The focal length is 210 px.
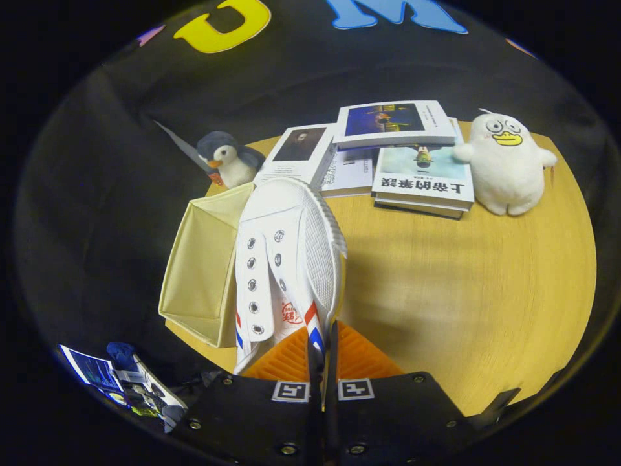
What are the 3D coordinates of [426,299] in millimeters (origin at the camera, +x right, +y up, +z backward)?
(159, -104, -248)

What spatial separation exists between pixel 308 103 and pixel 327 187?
1.419ft

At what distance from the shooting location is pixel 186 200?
102.3 centimetres

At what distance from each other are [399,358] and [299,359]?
0.730ft

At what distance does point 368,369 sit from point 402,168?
291mm

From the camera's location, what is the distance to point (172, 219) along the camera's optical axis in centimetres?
94.7

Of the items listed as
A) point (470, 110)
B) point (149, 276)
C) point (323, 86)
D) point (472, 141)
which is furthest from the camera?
point (149, 276)

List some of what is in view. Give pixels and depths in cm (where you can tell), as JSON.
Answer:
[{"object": "white duck plush", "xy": [504, 165]}, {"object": "pale cream fabric storage box", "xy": [198, 272]}, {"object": "round wooden table", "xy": [471, 291], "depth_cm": 22.1}, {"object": "small grey-and-white penguin plush", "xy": [228, 159]}]

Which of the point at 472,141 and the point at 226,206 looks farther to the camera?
the point at 226,206

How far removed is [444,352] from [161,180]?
4.187 ft

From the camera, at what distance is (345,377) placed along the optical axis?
7.2 cm

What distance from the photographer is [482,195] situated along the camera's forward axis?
9.68 inches

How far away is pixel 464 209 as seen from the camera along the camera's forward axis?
23.4 centimetres

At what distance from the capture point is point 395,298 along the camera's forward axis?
26.9 centimetres

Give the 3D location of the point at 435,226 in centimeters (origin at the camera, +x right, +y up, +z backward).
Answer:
(19.2, 1.3, -28.7)

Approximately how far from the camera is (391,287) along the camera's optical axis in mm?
279

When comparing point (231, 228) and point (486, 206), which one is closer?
point (486, 206)

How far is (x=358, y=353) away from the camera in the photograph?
0.298 feet
